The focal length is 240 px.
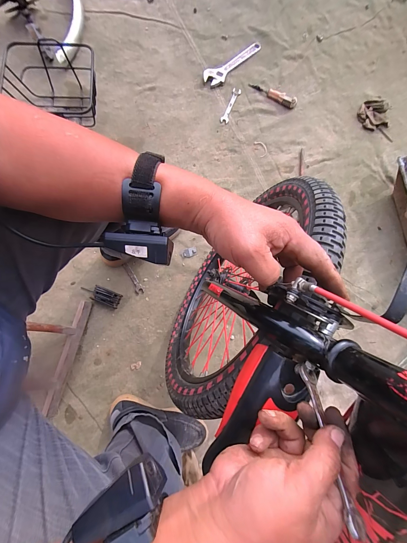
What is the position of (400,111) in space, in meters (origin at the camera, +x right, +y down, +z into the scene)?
(0.714, -0.579, 0.866)

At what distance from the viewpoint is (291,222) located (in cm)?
22.7

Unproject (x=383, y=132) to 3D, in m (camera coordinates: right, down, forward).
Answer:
(0.642, -0.498, 0.857)

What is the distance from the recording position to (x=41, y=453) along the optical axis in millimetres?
303

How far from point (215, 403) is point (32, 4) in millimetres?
1467

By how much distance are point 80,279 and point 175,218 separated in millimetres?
608

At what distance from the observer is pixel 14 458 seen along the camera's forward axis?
11.36 inches

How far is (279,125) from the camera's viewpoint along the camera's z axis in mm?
844

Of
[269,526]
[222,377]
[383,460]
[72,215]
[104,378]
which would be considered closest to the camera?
[269,526]

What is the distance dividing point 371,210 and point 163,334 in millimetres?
811

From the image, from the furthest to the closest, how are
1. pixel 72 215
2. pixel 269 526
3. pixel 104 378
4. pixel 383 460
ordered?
pixel 104 378
pixel 72 215
pixel 383 460
pixel 269 526

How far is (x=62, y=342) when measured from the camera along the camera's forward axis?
70.0 cm

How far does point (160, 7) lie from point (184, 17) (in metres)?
0.10

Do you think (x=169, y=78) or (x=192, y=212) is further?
(x=169, y=78)

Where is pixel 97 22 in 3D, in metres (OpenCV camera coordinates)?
(-0.395, -0.932, 0.895)

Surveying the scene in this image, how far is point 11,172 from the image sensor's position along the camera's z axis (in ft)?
0.68

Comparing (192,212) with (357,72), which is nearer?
(192,212)

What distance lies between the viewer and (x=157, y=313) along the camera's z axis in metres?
0.73

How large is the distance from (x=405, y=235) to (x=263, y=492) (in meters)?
0.94

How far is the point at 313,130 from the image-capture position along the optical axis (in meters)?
0.85

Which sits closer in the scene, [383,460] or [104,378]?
[383,460]

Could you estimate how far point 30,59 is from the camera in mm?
834

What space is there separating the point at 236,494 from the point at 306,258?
0.20m
